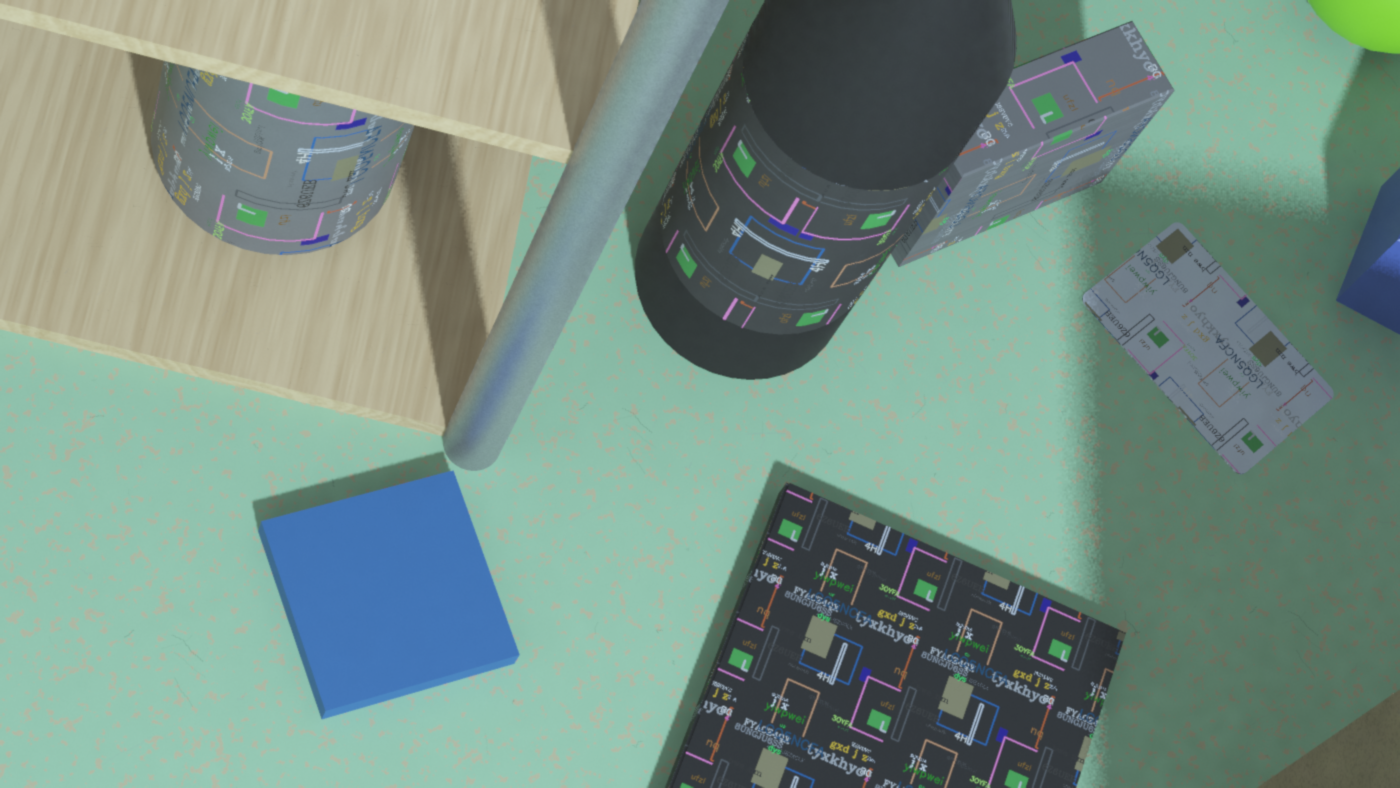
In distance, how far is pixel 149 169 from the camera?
42.57 inches

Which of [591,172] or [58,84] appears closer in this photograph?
[591,172]

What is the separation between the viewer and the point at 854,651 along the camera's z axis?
107.2 cm

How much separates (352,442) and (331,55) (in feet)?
0.716

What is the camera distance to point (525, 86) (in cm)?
89.2

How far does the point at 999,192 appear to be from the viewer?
112.1cm

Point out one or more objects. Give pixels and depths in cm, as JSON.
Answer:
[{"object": "box", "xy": [1044, 138], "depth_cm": 109.3}, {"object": "tile", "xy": [387, 594], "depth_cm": 104.2}]

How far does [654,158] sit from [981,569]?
187 mm

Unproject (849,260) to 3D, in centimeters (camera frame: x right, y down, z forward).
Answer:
(4.8, -4.3, 102.9)

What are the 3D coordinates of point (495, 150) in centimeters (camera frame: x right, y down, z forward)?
(-7.1, -8.4, 111.6)

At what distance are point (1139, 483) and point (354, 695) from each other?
0.294m

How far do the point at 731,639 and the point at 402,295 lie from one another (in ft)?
0.527

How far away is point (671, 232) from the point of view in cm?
107.1

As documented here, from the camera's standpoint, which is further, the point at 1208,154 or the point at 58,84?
the point at 1208,154

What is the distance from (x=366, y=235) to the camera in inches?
42.96

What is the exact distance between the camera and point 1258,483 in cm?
114.8

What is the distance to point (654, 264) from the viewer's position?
3.589 feet

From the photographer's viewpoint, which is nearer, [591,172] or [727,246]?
[591,172]
